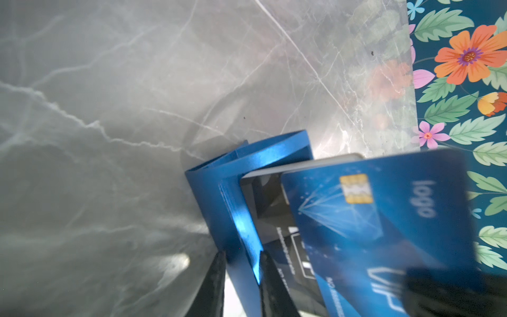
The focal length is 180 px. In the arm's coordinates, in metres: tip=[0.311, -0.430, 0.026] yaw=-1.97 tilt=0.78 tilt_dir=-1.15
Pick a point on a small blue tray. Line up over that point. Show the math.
Small blue tray: at (217, 189)
Going straight down, the gripper lands at: (242, 261)
Gap right in the image ≈ -0.020 m
Gap up in the image ≈ 0.037 m
Image right, in the arm's axes = (cos(yaw), sin(yaw)) = (cos(-1.97), sin(-1.97)) = (-0.389, -0.921)
Image up, in the arm's axes = (-sin(yaw), cos(yaw)) = (0.921, -0.389)
Move = gap right × image right + gap up × image up = -0.020 × (-0.389, -0.921) + 0.037 × (0.921, -0.389) = (0.042, 0.004) m
New position = tip + move = (0.311, -0.430) + (0.042, 0.004) = (0.353, -0.426) m
Distance to move = √(0.042² + 0.004²) = 0.042 m
Lined up already (within 0.02 m)? 0.042 ≥ 0.02, so no
